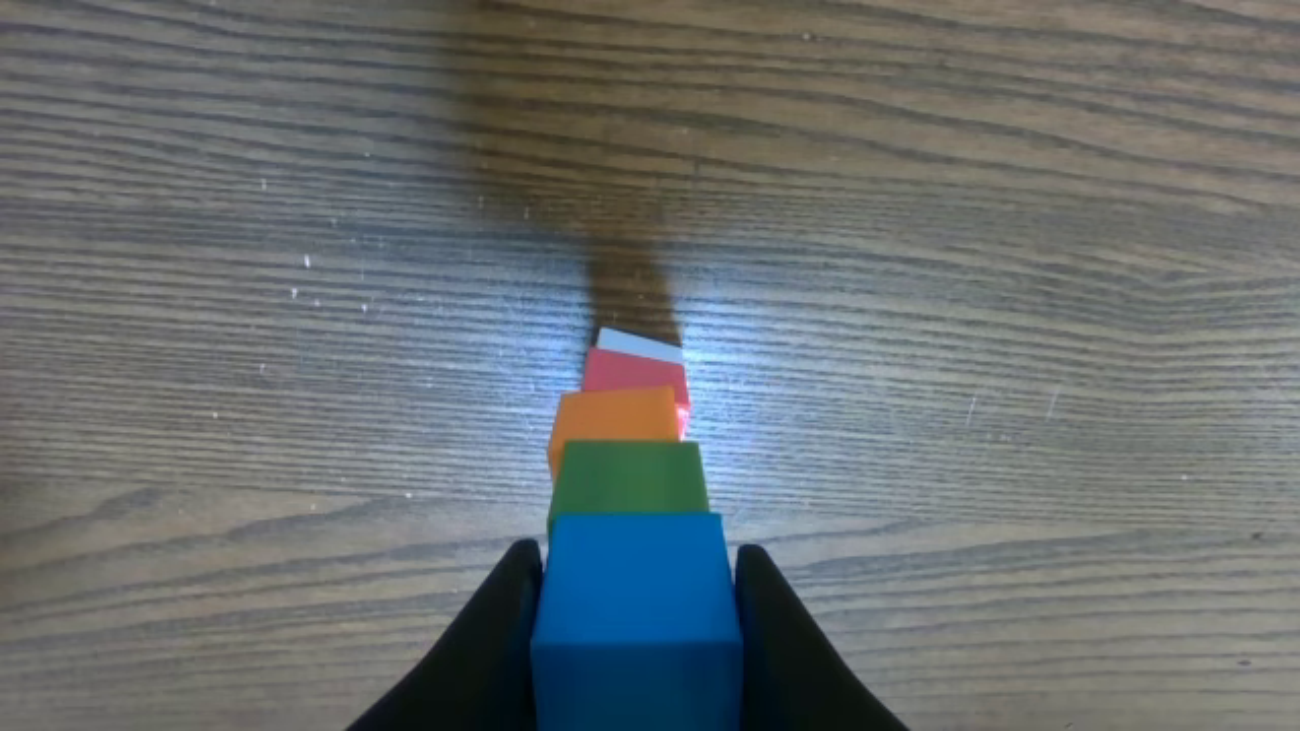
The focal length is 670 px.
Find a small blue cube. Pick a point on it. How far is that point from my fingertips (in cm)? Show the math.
Where the fingertips would meet: pixel (648, 576), depth ≈ 9.9 cm
Small blue cube: pixel (638, 626), depth ≈ 7.8 cm
Ahead = object depth - fingertip depth = 7.8 - 9.9 = -2.1 cm
Right of the fingertips ≈ -0.1 cm
Down from the fingertips ≈ -0.1 cm
Straight-line distance = √(ahead² + right² + down²) = √((-2.1)² + (-0.1)² + (-0.1)²) = 2.1 cm
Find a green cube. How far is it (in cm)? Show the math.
Pixel: (620, 476)
Opposite edges: (556, 487), (701, 467)
Size in pixels = √((701 - 556)² + (487 - 467)²) = 146 px
Real size ≈ 2.6 cm
Depth = focal length · real size / size in pixels = 670 · 2.6 / 146 = 11.9 cm
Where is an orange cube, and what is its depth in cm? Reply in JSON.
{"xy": [630, 415], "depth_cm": 14.6}
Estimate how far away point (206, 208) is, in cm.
18.7
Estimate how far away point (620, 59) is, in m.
0.175
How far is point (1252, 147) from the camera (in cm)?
18.6
